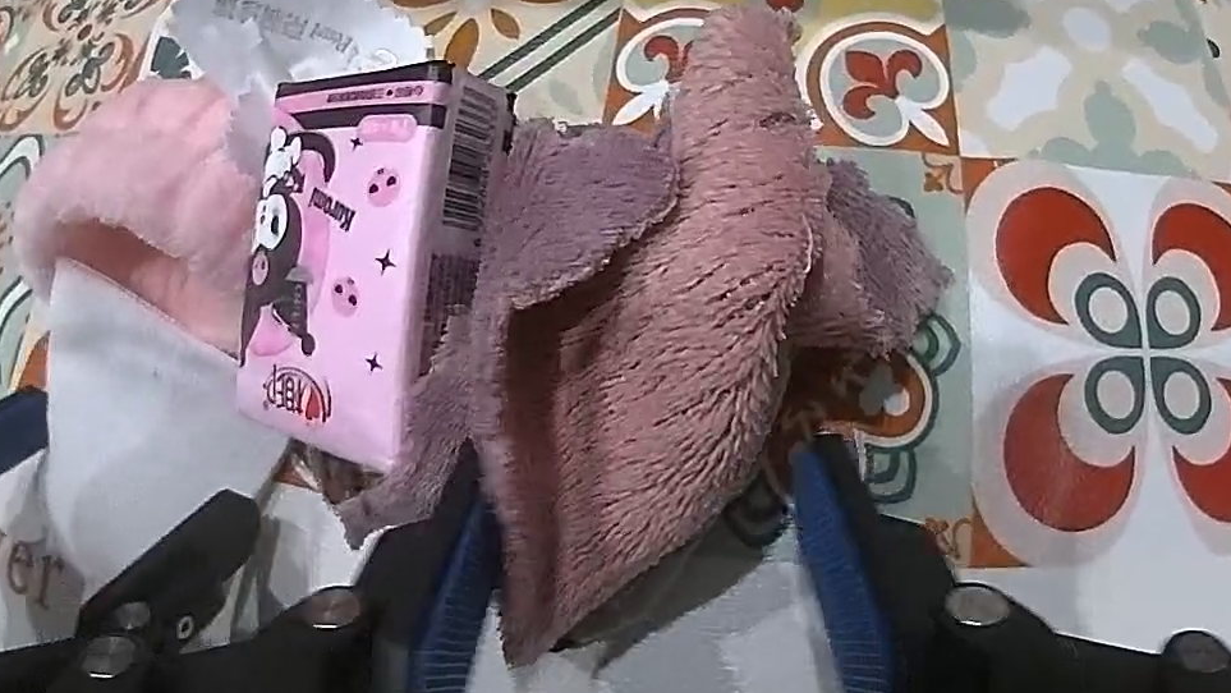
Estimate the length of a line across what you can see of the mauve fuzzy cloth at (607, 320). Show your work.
Actual size ≈ 6.0 cm
Edge pixels: (491, 192), (749, 475)
Apparent size = √((749 - 491)² + (475 - 192)²) = 383 px
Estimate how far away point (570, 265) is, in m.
0.111
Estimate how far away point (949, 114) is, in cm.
18.9
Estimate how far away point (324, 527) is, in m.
0.159
